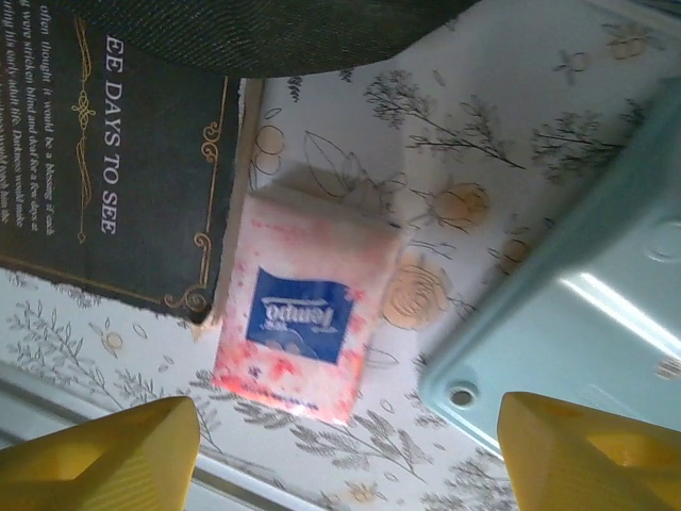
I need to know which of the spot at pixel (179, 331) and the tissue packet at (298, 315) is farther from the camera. spot at pixel (179, 331)
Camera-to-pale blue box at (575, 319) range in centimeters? 13.1
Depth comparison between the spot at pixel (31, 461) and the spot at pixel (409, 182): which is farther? spot at pixel (409, 182)
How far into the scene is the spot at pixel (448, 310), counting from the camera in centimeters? 16.0
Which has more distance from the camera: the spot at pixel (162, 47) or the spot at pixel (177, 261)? spot at pixel (177, 261)
